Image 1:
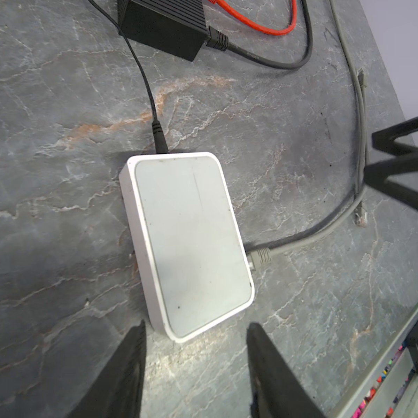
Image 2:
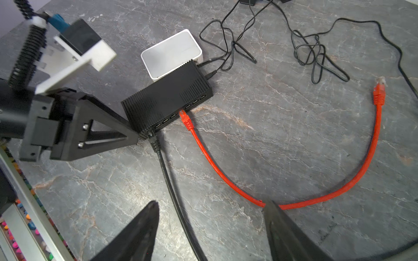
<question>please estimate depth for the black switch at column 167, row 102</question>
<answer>Estimated at 23.8 centimeters.</answer>
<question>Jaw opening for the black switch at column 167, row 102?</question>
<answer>Around 7.1 centimeters across.</answer>
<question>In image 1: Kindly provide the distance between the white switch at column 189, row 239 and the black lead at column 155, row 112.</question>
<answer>It's about 9.7 centimeters.</answer>
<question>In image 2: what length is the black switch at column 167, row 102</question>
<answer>Somewhere around 14.0 centimeters.</answer>
